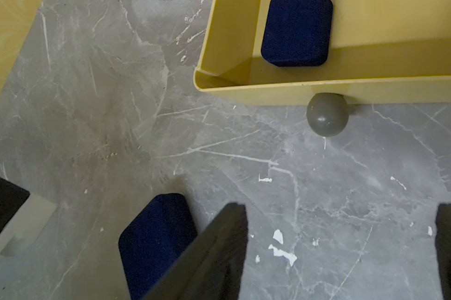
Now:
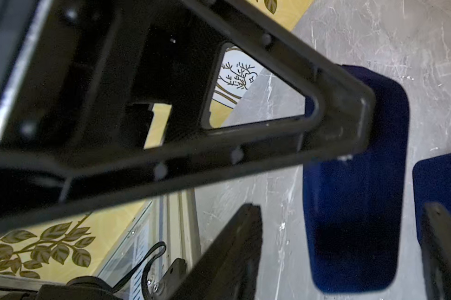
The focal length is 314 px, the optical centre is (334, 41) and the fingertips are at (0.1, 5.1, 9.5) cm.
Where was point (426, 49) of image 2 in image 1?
[122, 119]
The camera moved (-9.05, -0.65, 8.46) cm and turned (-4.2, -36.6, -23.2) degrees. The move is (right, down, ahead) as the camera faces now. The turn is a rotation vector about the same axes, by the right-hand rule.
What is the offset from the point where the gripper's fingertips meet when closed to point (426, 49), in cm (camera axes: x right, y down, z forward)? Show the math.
In image 1: (122, 119)
Lens distortion: small
Corrected for the turn = (122, 119) rotated by (4.2, 36.6, 23.2) degrees = (338, 47)
Disparity in x = 338 − 426 = -88 px
Pixels from centre = 338 − 334 = 4 px
Depth = (focal length × move right − pixels from centre × move ahead) / disparity = (314 × (-9.05) − 4 × 8.46) / (-88) = (-2841.7 − 33.84) / (-88) = -2875.54 / (-88) = 32.7 cm
Right of the camera = (x − centre x) × depth / focal length = (426 − 334) × 32.7 / 314 = 9.6 cm
Down from the camera = (y − centre y) × depth / focal length = (49 − 41) × 32.7 / 314 = 0.8 cm
Offset = (right, down, depth) − fingertips = (9.6, 0.8, 32.7) − (0.1, 5.1, 9.5) = (9.5, -4.3, 23.2) cm
Between the fingers? no
